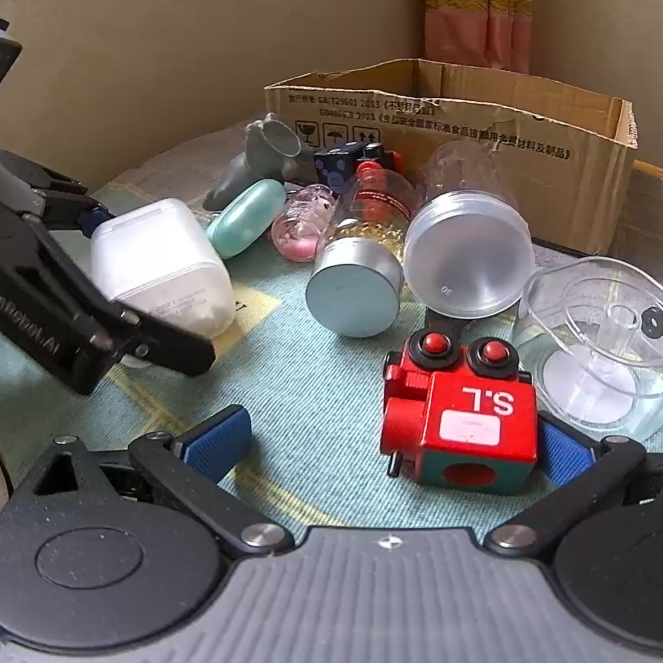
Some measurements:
Input: Scrolling through this picture from its lower end, which of the red toy train at <458, 425> or the silver cap at <356, 287> do you come across first?
Output: the red toy train
Input: To list the silver cap at <356, 287> ahead of the frosted lid at <467, 259> when naming things across the image from one edge to the other, which edge, right or left, do you begin at?
Output: left
Input: Putting the red toy train at <458, 425> and the small pink bottle at <302, 222> in a lunchbox without changing their sideways order in the image, on which side does the red toy train at <458, 425> end up: left or right?
Output: right
